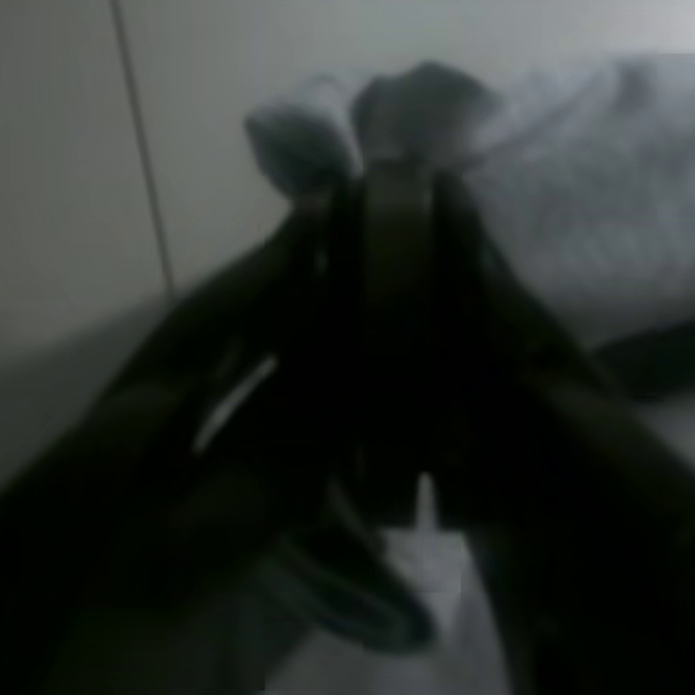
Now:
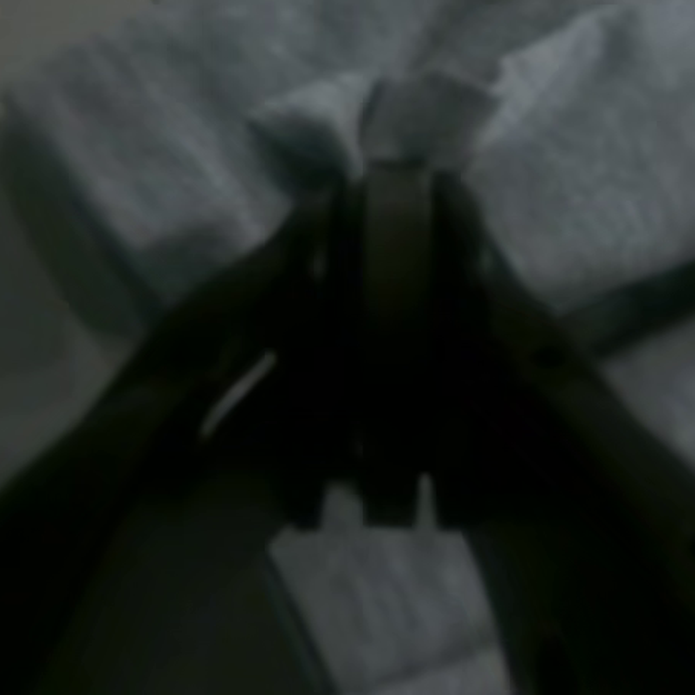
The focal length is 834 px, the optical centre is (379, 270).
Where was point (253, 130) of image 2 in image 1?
moved
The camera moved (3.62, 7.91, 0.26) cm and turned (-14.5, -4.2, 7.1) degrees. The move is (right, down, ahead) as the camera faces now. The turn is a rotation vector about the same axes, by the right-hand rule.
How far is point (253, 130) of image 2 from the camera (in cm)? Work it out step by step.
Same point in image 1: it moved, so can't triangulate
Depth: about 12.6 cm
